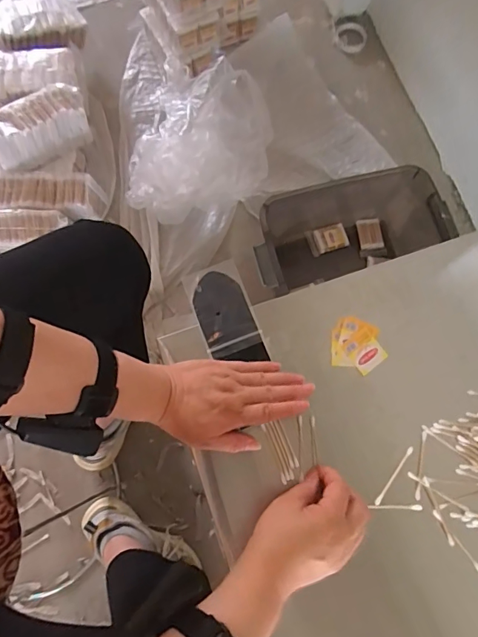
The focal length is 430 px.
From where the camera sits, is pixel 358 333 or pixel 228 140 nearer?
pixel 358 333

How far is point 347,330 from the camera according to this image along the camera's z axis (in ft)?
1.65

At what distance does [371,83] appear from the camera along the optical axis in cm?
111.2

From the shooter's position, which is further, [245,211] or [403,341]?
[245,211]

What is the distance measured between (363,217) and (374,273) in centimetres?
53.6

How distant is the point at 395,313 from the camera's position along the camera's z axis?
50.4cm

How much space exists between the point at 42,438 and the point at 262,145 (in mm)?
876

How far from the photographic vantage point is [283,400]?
0.46 meters

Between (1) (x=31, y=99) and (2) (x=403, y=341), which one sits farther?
(1) (x=31, y=99)

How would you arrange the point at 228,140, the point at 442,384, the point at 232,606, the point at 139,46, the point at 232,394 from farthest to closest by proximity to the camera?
the point at 139,46 > the point at 228,140 > the point at 442,384 > the point at 232,394 > the point at 232,606

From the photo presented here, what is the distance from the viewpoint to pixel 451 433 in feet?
1.55

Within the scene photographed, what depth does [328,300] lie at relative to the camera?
0.51 m

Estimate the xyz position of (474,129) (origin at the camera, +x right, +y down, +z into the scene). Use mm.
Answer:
(618, -495, 1114)

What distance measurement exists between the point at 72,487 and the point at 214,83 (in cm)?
84.0

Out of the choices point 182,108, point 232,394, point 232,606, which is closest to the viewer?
point 232,606

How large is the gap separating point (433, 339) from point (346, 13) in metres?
1.08

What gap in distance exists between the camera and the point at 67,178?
0.90 m

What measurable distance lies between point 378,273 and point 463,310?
0.11m

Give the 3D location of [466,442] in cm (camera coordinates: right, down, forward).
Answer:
(24.9, 13.6, 46.9)

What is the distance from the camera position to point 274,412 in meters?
0.45

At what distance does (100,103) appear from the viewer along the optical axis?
1.04m

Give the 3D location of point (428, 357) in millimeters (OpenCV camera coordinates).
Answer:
(219, 45, 495)

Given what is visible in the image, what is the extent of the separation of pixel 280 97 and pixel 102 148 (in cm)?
47.3
